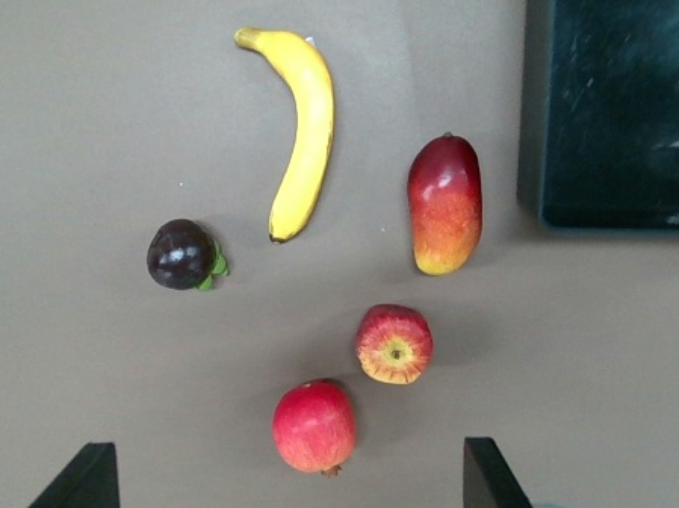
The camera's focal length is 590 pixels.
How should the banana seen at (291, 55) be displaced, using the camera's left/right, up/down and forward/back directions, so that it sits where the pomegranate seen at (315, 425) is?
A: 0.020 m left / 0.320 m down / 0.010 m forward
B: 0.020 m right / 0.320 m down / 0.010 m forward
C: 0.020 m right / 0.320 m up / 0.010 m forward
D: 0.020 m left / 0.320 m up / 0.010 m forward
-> B
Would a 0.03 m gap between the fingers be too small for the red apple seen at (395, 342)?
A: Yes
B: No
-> A
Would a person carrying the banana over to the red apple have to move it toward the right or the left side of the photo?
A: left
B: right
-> B
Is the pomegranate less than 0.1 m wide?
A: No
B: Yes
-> B
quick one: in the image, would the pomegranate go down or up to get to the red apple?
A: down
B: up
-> B
